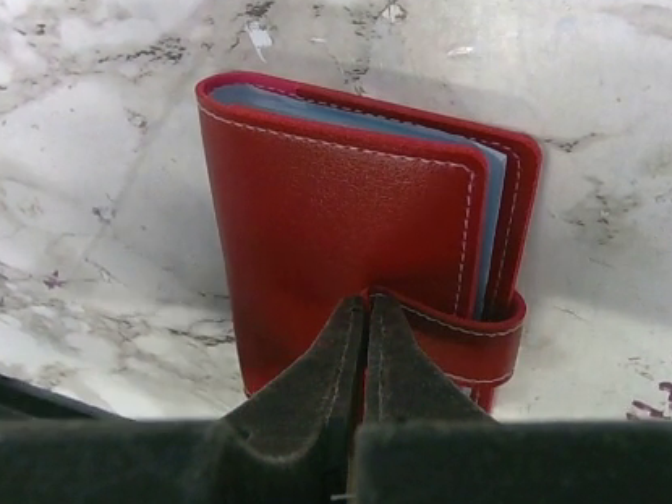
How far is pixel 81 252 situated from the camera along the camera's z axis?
0.769 ft

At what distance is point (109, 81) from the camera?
7.05 inches

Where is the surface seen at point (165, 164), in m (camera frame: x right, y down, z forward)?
(-0.049, -0.025, 0.187)

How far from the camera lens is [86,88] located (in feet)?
0.606

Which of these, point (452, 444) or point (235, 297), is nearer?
point (452, 444)

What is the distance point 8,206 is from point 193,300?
0.080 m

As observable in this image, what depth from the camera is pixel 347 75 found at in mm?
142

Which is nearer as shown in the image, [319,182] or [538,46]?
[538,46]

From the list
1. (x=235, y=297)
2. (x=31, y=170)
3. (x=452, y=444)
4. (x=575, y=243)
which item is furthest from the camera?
(x=31, y=170)

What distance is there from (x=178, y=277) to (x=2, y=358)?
0.513 ft

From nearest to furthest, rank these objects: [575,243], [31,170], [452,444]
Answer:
[452,444] → [575,243] → [31,170]

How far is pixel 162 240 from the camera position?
208 millimetres

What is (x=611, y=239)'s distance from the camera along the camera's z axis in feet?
0.436

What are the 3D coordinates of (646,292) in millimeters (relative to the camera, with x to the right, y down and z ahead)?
(70, 9, 136)

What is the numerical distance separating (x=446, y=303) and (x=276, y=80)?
66 mm

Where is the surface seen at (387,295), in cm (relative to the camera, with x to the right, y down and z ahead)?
(1.2, 1.0, 14.6)

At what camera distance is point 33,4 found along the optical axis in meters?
0.176

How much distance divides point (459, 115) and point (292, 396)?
7.3 cm

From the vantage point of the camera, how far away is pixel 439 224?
13.3cm

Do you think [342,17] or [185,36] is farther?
[185,36]

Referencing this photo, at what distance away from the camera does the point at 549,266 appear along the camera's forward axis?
14.5cm

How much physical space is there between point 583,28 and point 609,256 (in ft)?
0.167

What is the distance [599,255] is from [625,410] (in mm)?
48
